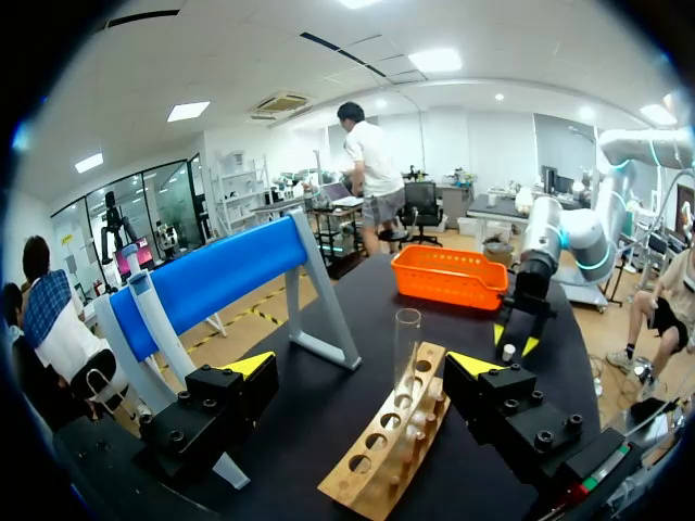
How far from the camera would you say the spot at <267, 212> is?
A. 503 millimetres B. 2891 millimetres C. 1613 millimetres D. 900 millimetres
B
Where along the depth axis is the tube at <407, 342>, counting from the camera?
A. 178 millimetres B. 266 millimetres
A
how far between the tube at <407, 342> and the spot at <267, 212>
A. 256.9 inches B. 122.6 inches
B
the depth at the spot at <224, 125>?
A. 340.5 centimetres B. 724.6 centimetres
A
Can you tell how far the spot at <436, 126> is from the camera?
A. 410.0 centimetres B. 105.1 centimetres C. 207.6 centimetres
A
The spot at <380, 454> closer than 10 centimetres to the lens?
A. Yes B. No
B
